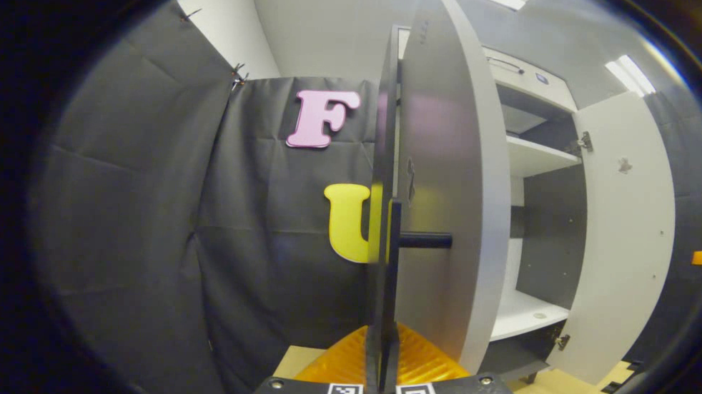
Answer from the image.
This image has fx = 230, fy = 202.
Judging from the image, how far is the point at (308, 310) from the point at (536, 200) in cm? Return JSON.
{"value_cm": 85.9}
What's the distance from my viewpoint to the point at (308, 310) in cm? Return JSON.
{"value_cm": 71.1}
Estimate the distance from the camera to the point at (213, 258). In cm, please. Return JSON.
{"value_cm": 70.9}
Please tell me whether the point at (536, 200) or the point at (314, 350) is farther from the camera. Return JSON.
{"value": "point at (314, 350)"}
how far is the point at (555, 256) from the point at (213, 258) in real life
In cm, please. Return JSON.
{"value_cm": 109.7}
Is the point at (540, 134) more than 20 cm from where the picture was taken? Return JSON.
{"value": true}
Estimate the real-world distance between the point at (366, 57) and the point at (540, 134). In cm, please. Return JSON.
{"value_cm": 200.3}
